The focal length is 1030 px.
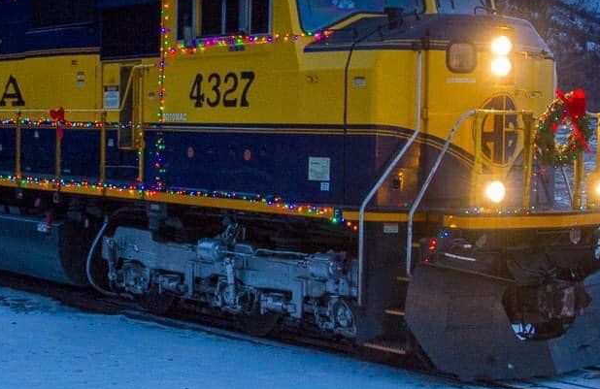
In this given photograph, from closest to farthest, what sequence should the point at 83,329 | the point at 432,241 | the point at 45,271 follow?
the point at 432,241 < the point at 83,329 < the point at 45,271

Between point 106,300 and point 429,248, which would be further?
point 106,300

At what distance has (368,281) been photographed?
915 centimetres

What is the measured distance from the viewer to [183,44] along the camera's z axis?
10707 millimetres

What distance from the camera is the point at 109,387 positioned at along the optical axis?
28.3ft

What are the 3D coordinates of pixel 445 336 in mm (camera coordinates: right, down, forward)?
(1239, 1210, 8984)

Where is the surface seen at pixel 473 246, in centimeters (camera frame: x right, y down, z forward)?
(148, 44, 892)

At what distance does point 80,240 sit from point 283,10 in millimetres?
5346

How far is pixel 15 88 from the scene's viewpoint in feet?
47.1

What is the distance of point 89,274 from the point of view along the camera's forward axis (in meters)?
13.2

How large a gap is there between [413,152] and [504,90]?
1152 mm

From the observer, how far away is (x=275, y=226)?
33.7ft

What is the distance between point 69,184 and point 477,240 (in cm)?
583

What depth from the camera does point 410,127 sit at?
29.8 ft

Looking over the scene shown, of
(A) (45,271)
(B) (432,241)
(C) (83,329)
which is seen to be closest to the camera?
(B) (432,241)

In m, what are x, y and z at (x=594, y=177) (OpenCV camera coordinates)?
(2.78, -0.17, 9.90)

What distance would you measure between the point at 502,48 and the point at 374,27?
3.96ft

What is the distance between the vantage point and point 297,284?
9929 millimetres

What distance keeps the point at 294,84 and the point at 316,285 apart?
6.23 ft

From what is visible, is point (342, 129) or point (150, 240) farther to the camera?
point (150, 240)

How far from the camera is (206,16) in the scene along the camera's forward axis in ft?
34.1

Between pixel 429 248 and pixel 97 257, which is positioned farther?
pixel 97 257

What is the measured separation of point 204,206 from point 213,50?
162 cm
